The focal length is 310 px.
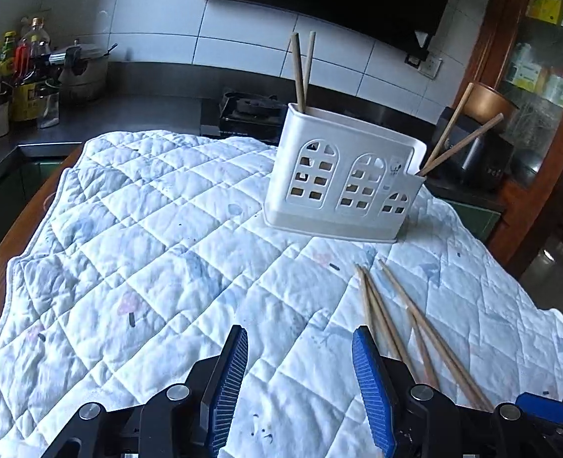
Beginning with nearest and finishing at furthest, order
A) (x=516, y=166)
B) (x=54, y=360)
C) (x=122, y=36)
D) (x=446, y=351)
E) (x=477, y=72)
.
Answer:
(x=54, y=360)
(x=446, y=351)
(x=122, y=36)
(x=516, y=166)
(x=477, y=72)

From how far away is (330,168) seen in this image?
34.3 cm

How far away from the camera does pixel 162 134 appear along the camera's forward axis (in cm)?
56.4

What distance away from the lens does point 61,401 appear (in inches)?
5.77

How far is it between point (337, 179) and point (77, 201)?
0.330 m

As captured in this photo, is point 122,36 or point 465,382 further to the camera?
point 122,36

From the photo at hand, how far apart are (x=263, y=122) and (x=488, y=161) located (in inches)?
31.74

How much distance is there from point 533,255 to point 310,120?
1344mm

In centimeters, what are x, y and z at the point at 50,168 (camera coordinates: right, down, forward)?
(-52.3, -15.0, 53.9)

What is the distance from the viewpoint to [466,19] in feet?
3.270

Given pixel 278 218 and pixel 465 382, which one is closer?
pixel 465 382

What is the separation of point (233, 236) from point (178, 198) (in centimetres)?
10.7

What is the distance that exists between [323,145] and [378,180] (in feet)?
0.280

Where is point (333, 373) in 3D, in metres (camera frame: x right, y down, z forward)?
(0.041, 0.115, 0.224)

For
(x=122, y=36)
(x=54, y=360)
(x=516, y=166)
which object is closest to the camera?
(x=54, y=360)

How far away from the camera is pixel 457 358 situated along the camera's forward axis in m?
0.256

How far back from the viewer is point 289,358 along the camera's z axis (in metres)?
0.230

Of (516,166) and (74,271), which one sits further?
(516,166)

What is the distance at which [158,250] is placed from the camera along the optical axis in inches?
11.77

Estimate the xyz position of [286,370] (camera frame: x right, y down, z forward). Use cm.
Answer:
(0.3, 10.9, 21.9)

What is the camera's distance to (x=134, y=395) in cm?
17.2

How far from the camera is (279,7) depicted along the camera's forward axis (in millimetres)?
855

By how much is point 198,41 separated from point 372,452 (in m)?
1.181
